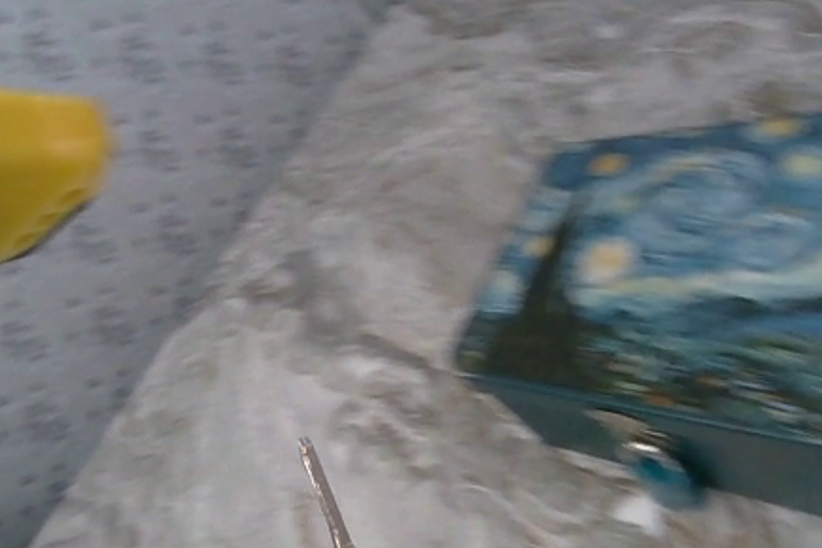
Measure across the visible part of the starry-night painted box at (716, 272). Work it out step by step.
True span ≈ 14.2 cm
Edges: (716, 127), (716, 486)
Span in pixels = 486 − 127 = 359 px
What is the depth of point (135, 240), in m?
0.754
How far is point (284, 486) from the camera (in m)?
0.484
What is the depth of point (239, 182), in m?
0.807
